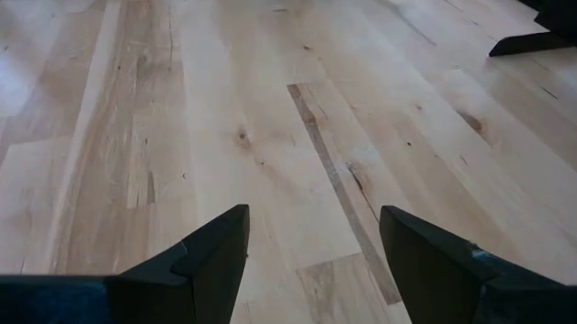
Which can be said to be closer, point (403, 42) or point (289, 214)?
point (289, 214)

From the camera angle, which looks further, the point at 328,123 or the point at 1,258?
the point at 328,123

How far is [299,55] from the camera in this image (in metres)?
0.306

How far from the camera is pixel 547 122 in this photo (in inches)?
9.65

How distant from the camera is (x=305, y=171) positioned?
209 millimetres

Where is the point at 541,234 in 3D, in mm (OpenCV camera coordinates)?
(154, 44, 179)

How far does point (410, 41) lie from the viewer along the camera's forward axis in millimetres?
328

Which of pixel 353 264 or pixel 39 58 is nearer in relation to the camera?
pixel 353 264

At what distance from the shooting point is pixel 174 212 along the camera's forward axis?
186 mm

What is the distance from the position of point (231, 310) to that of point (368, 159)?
158 mm

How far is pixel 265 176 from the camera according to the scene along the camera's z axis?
20.5cm

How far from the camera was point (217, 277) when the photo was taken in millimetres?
71

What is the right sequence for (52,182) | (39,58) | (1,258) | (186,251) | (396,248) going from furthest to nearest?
(39,58)
(52,182)
(1,258)
(396,248)
(186,251)

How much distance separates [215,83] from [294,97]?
7.5 centimetres

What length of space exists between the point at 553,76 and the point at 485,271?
33.3cm

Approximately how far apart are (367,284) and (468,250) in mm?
99

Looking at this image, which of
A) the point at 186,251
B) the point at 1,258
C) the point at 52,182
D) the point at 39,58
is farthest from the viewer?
the point at 39,58

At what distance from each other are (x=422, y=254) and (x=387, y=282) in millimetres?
93

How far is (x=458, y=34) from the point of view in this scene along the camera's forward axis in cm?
34.0

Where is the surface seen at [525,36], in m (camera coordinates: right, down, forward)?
(0.242, -0.129, 0.302)

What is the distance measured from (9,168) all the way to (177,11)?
0.258m

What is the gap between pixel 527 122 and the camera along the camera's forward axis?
0.245m

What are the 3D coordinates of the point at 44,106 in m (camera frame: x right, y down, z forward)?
(-0.208, -0.048, 0.250)
